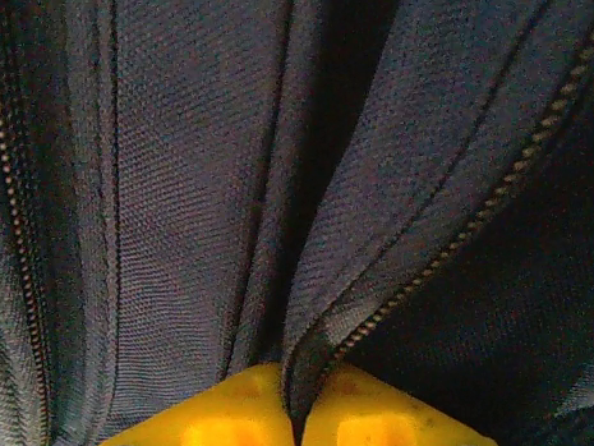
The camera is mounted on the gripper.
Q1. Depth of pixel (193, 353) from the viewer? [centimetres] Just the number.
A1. 10.5

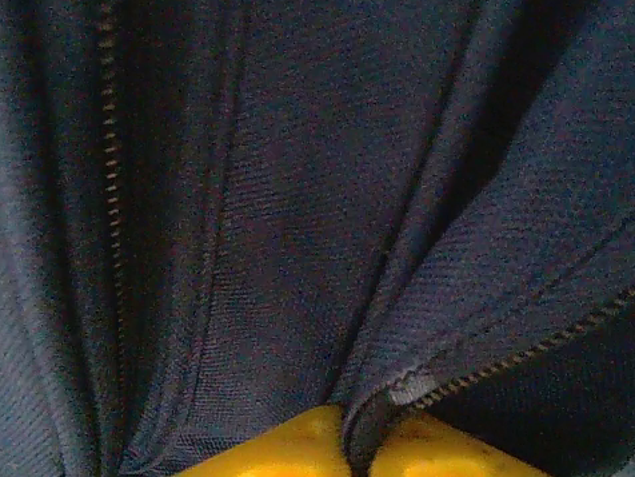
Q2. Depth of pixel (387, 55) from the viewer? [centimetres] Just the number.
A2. 7.2

